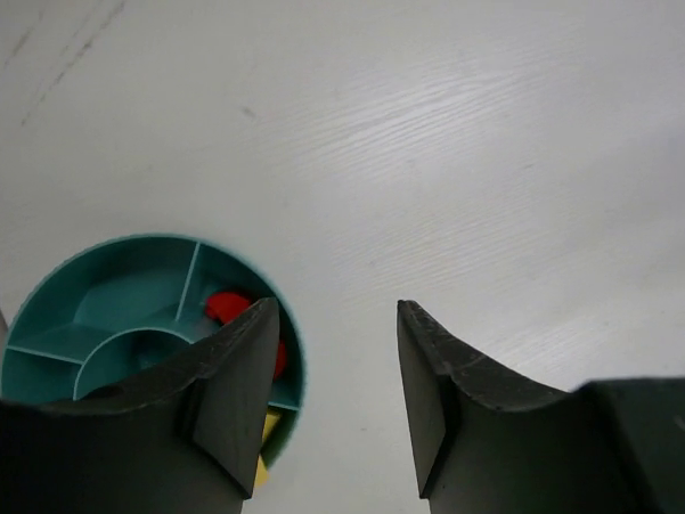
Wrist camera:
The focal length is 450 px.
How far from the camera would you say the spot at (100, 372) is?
9 inches from the camera.

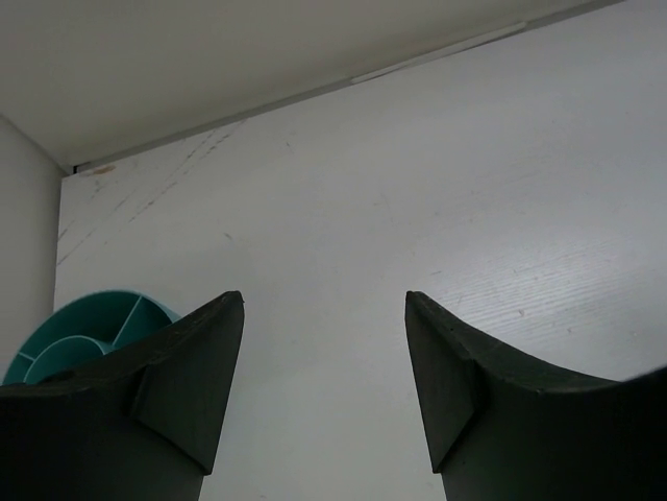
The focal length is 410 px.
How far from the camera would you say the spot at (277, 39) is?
18 inches from the camera.

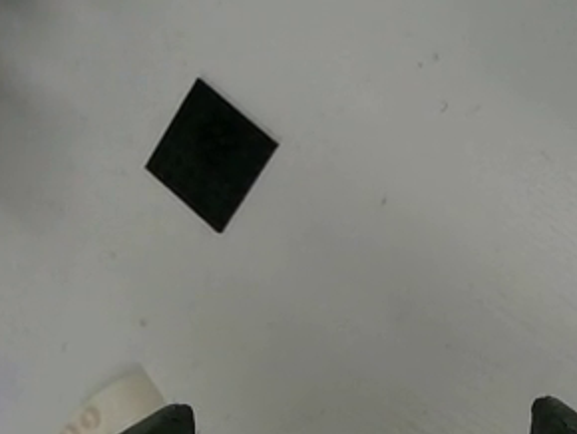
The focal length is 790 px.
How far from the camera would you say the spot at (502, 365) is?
12 inches from the camera.

